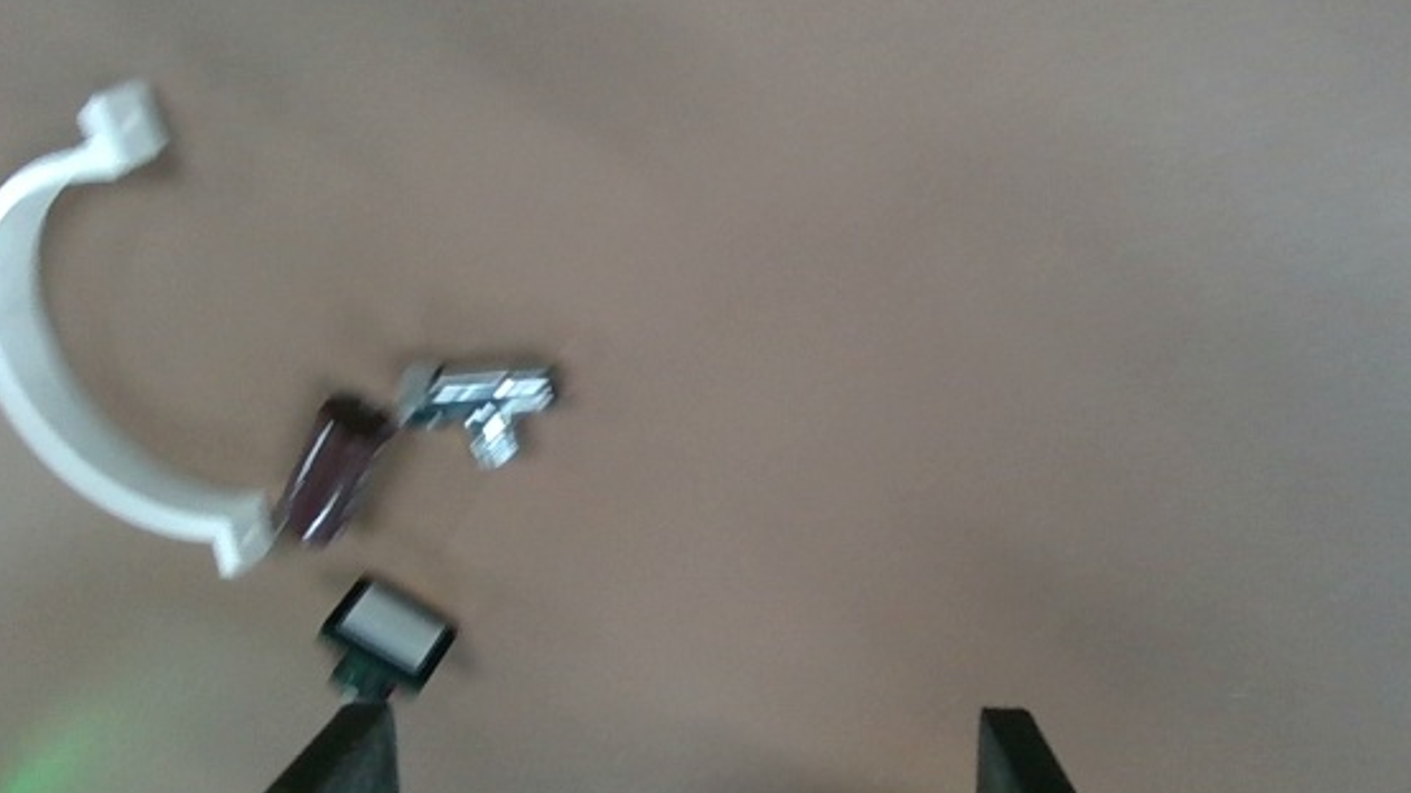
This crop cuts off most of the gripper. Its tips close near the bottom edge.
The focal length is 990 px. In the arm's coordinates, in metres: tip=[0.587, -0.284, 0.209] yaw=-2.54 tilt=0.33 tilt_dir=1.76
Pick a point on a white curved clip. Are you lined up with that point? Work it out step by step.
White curved clip: pixel (54, 357)
Where the gripper would land: (798, 330)
Offset right in the image ≈ -0.321 m
Offset up in the image ≈ -0.022 m
Image right, in the arm's axes = (cos(yaw), sin(yaw)) = (cos(-2.54), sin(-2.54)) = (-0.824, -0.566)
Image up, in the arm's axes = (-sin(yaw), cos(yaw)) = (0.566, -0.824)
Move = offset right × image right + offset up × image up = -0.321 × (-0.824, -0.566) + (-0.022) × (0.566, -0.824) = (0.252, 0.200) m
Goal = tip + move = (0.587, -0.284) + (0.252, 0.200) = (0.839, -0.084) m
Length of the move = √(0.252² + 0.200²) = 0.322 m
Lined up (within 0.02 m)? 0.322 ≥ 0.02, so no
